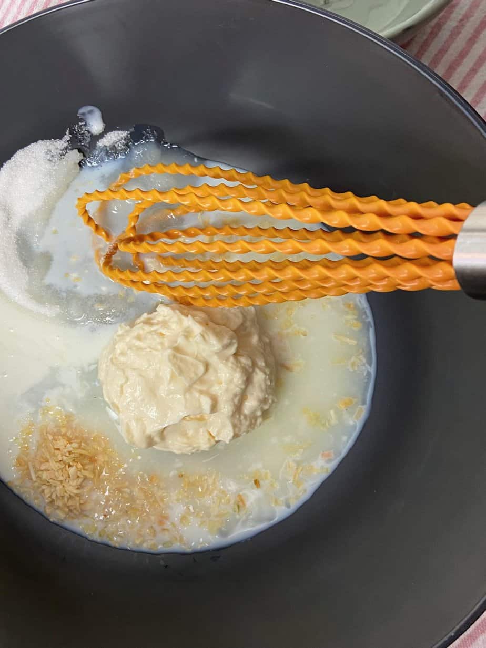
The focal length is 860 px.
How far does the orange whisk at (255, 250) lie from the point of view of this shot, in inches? 12.4
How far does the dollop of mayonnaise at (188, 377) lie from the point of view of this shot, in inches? 14.3
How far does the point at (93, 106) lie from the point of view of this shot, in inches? 15.6
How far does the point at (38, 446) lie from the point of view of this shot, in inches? 15.6
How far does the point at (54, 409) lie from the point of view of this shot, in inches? 15.7
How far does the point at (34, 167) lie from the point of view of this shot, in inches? 15.9
